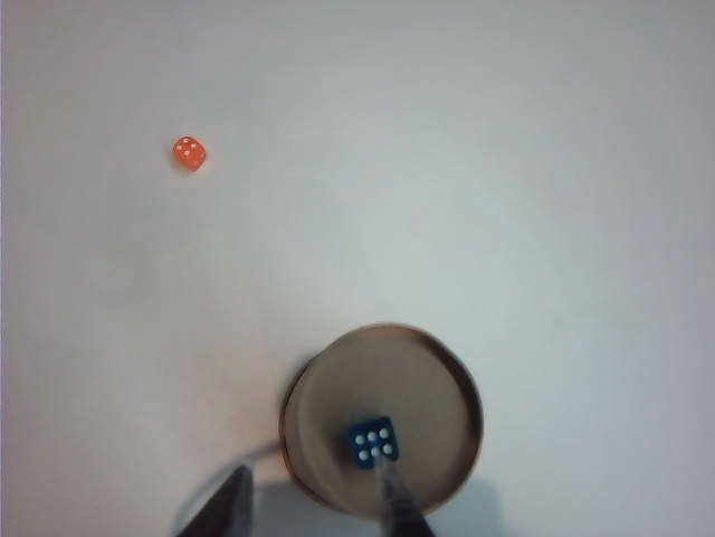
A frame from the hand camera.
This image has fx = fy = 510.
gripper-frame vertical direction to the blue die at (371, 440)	down
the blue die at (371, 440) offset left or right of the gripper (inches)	right 0.4
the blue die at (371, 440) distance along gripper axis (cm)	2.8
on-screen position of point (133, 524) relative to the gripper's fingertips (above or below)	below
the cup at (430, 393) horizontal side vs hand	right
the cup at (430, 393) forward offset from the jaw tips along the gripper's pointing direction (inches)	1.7
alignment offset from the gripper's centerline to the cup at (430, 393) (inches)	right 1.1 and down 0.9
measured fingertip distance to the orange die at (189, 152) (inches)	7.7
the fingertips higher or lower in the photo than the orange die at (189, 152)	lower
